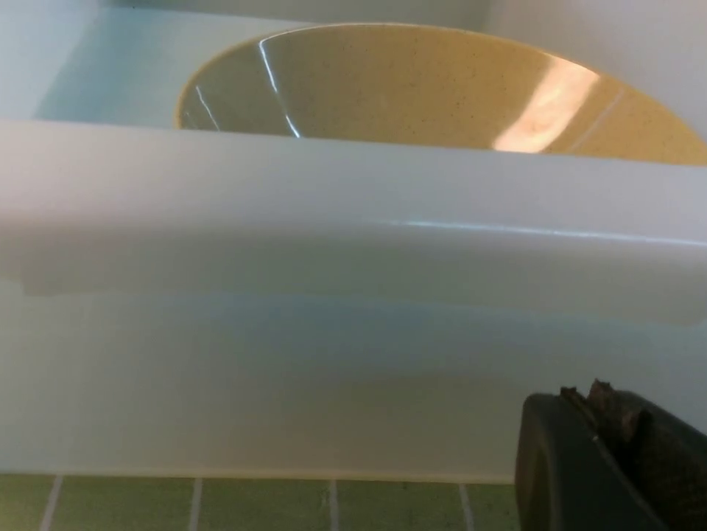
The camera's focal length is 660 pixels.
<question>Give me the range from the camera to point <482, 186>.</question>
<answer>~14.7 centimetres</answer>
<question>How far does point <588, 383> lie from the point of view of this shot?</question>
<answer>~19.7 centimetres</answer>
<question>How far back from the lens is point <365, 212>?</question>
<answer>~14.0 centimetres</answer>
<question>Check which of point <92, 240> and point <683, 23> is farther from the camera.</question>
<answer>point <683, 23></answer>
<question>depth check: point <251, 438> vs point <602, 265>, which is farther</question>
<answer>point <251, 438></answer>
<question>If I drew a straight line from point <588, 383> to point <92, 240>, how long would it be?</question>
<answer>~14.2 centimetres</answer>
